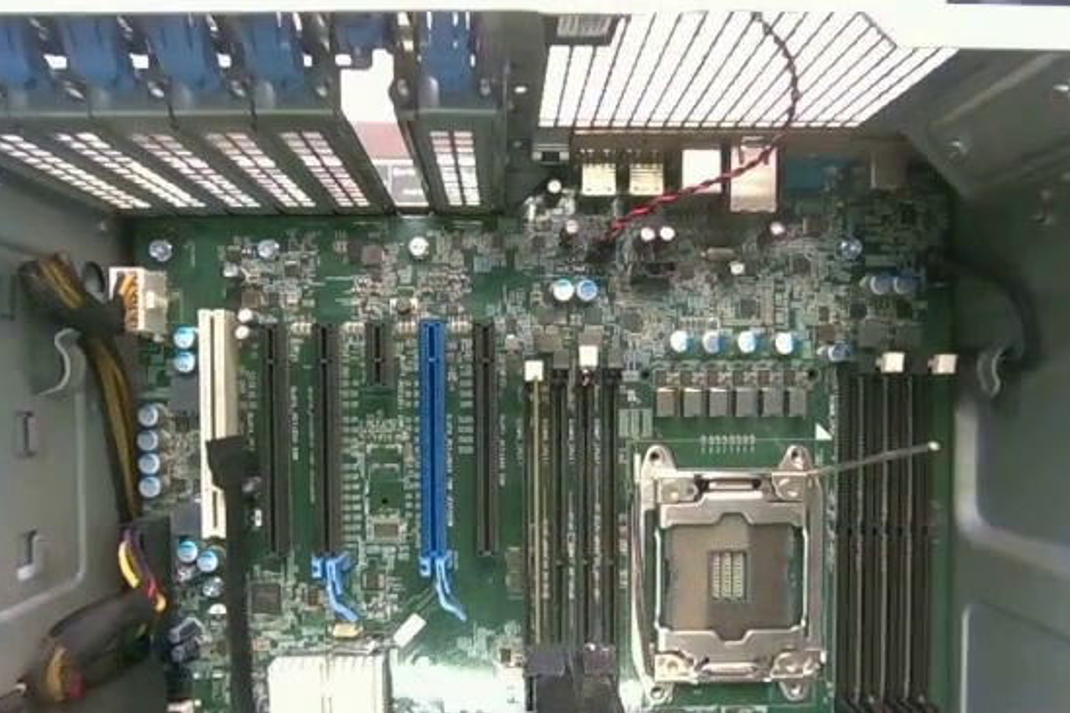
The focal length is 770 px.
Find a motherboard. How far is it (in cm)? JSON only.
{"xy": [533, 429], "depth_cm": 30.1}
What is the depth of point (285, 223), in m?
0.30
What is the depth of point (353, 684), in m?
0.30
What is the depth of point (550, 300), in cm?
30.3
